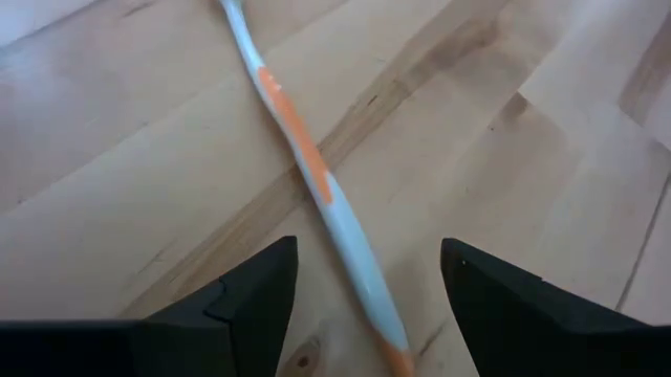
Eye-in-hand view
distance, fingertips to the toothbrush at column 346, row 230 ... 1.0 cm
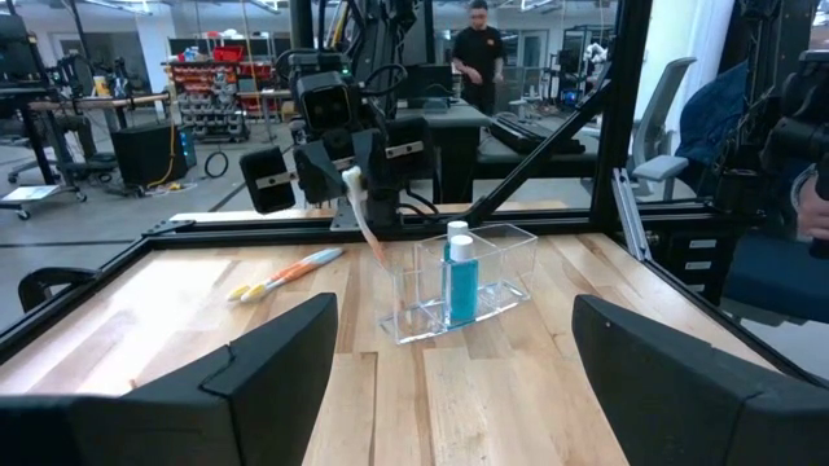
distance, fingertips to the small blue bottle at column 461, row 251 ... 29.8 cm
